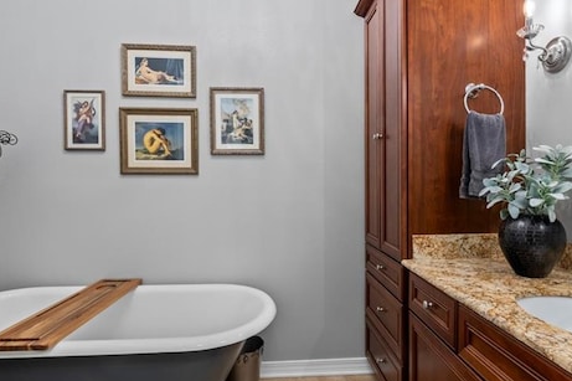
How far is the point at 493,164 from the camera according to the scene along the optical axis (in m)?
1.45

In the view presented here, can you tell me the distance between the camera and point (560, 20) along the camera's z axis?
4.96 feet

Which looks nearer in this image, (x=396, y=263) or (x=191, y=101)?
(x=396, y=263)

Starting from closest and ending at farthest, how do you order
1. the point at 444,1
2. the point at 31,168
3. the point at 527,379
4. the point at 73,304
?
1. the point at 527,379
2. the point at 444,1
3. the point at 73,304
4. the point at 31,168

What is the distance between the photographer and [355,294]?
235 centimetres

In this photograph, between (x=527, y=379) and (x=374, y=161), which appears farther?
(x=374, y=161)

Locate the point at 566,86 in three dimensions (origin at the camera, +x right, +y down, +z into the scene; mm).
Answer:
(1175, -435, 1459)

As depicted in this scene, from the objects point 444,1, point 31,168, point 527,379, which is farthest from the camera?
point 31,168

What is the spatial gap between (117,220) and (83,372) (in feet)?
3.37

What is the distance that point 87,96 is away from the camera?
2.29 meters

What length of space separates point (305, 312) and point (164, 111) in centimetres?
155

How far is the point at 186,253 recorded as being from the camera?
7.66ft

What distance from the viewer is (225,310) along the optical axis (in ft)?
7.12

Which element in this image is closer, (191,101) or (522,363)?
(522,363)

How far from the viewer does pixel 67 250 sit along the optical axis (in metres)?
2.32

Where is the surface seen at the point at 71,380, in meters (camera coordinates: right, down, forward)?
(-0.85, 0.76, 1.49)

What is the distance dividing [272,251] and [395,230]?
89 centimetres

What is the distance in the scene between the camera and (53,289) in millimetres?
2177

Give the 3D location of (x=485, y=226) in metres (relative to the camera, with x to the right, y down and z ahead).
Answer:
(0.93, 0.17, 1.63)

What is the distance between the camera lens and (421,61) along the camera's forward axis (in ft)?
5.25

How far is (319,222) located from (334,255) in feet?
0.76

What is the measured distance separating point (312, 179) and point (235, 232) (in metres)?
0.60

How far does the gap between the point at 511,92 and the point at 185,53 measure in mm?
1845
